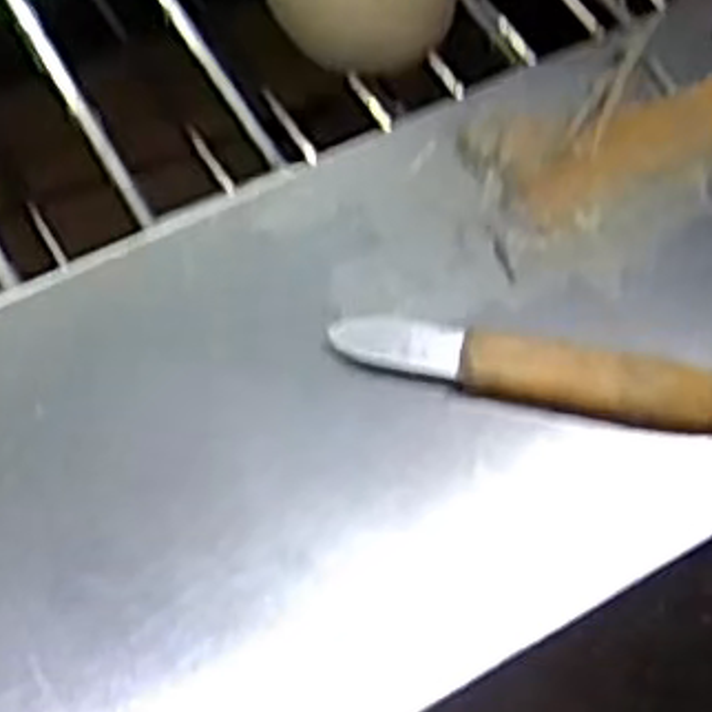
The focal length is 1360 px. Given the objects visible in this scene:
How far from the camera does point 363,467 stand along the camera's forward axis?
52.4 cm

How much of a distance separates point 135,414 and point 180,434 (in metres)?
0.020

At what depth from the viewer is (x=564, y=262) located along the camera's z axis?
593 millimetres

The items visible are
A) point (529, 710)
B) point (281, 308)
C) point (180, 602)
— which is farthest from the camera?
point (529, 710)

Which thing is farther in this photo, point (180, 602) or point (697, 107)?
point (697, 107)

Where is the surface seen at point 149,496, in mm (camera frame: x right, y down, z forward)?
(-79, 54, 520)

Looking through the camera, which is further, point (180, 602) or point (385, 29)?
point (385, 29)

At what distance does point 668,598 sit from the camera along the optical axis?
1252 millimetres

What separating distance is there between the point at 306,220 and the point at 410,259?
5.0 centimetres

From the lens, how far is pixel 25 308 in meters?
0.567

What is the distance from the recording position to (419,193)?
0.609 metres

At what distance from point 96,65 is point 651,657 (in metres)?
0.724

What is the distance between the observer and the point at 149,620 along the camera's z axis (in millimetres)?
496

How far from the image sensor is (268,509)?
0.514 metres

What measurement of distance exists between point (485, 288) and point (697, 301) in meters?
0.091

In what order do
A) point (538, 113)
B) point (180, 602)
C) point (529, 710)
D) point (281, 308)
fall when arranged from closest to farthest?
point (180, 602), point (281, 308), point (538, 113), point (529, 710)

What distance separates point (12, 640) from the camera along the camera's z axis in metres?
0.492

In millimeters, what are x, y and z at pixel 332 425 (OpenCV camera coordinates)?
(-9, 27, 535)

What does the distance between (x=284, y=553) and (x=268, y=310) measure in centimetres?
11.3

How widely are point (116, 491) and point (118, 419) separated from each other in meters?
0.032

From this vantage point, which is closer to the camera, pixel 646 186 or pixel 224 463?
pixel 224 463

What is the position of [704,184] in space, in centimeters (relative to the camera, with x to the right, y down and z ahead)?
(15.9, -7.8, 61.8)

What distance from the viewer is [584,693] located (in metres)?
1.205
